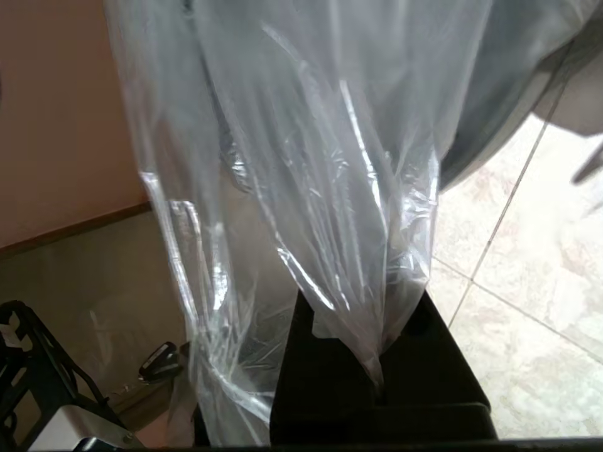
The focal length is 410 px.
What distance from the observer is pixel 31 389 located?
1.731 ft

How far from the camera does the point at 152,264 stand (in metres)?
1.000

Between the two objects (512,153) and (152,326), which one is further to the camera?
(152,326)

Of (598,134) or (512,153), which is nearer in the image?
(598,134)

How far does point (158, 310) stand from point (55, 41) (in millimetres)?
679

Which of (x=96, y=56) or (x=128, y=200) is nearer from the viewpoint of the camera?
(x=96, y=56)

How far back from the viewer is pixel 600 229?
1.218 ft

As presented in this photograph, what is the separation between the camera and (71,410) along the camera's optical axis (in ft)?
1.577

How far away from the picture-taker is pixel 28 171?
67.8 cm

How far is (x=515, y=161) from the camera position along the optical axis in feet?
1.340

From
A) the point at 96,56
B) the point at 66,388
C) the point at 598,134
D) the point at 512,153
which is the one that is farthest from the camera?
the point at 96,56

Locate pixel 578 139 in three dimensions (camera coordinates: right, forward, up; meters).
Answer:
(0.255, 0.361, 0.080)

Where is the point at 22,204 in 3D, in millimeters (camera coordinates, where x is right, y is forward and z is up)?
(-464, 695, 36)

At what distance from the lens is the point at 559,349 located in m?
0.440

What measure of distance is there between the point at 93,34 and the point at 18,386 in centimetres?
51.9

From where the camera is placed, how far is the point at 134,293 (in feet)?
3.277

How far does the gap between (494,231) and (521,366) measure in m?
0.176

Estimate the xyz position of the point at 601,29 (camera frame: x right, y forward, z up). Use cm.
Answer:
(24.8, 32.2, 16.3)

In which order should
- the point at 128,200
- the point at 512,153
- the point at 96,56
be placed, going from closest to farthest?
the point at 512,153
the point at 96,56
the point at 128,200

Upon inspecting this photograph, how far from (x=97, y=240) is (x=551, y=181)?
0.813 m

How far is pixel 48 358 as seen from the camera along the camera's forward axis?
0.539 metres

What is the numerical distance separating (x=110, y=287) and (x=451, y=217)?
78.2cm

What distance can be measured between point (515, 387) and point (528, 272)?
0.164 m
